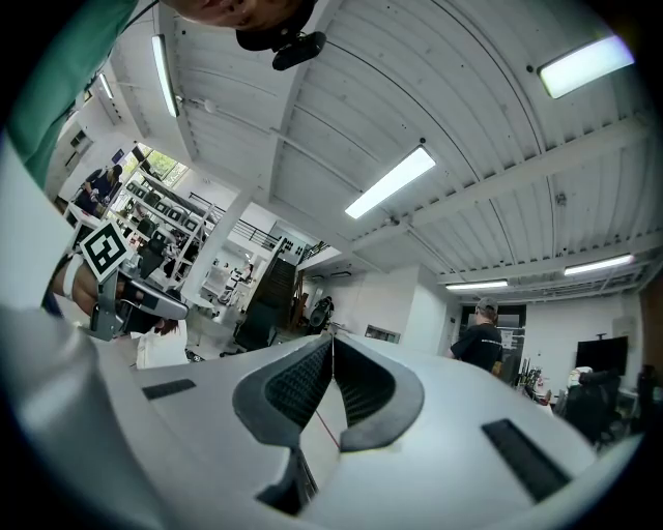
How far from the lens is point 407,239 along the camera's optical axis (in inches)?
103.28

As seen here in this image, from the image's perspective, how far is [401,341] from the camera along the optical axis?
2596 millimetres

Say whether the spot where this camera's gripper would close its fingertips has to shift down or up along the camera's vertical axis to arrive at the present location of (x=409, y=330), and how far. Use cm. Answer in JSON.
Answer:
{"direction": "down", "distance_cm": 133.2}

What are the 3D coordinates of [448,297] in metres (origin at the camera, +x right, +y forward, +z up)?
(2.908, 3.465, -0.995)

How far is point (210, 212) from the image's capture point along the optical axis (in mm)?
2081

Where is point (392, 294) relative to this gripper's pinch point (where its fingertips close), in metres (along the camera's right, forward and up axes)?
(1.305, 3.297, -0.756)

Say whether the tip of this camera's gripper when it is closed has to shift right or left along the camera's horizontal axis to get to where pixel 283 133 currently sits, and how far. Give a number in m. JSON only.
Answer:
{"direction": "left", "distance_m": 0.596}

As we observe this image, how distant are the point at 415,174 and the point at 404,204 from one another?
91.0cm

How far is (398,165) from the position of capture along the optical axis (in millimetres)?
1117

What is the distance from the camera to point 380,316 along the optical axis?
3352mm

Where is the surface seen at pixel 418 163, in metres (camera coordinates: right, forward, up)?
(0.643, 1.021, 0.748)

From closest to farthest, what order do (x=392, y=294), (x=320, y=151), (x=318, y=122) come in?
(x=318, y=122)
(x=320, y=151)
(x=392, y=294)

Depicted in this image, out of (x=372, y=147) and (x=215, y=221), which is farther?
(x=215, y=221)

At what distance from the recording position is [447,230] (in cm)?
205.5

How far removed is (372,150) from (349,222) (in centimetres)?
149.3

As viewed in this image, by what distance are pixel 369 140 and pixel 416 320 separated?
3139 mm

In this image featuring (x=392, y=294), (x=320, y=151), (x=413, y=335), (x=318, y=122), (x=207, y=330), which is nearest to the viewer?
(x=318, y=122)

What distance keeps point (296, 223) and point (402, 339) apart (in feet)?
10.095

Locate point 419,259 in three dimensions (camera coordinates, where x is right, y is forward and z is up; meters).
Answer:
(1.757, 3.050, -0.004)

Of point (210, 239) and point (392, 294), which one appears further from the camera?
point (392, 294)

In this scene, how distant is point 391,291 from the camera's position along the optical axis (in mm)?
3479

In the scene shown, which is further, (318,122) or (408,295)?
(408,295)

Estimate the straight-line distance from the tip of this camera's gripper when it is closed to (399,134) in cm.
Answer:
175.9

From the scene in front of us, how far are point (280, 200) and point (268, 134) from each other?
1463 millimetres

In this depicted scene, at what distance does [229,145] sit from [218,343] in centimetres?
326.6

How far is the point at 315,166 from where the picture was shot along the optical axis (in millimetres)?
1944

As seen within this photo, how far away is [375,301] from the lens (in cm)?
374.9
